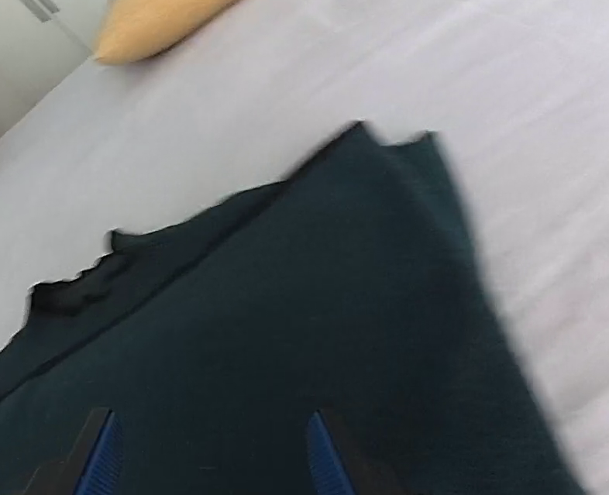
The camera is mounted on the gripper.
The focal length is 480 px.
depth reading for point x=495, y=224 - 20.0 centimeters
estimated 3D distance, the white bed seen at x=598, y=106 to point x=529, y=205 - 7.8 centimeters
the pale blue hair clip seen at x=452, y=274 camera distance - not in the image
